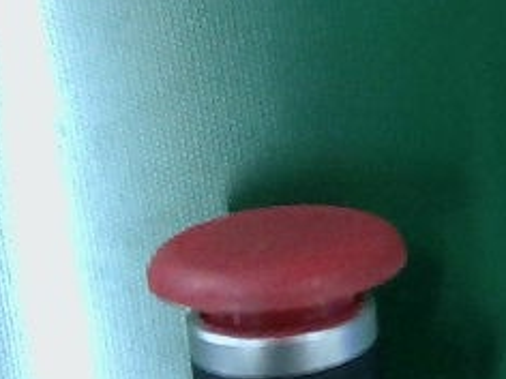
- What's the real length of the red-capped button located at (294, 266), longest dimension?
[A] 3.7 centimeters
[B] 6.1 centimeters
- A
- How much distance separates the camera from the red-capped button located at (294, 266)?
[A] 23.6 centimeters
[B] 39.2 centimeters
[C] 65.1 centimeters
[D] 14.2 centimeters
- D
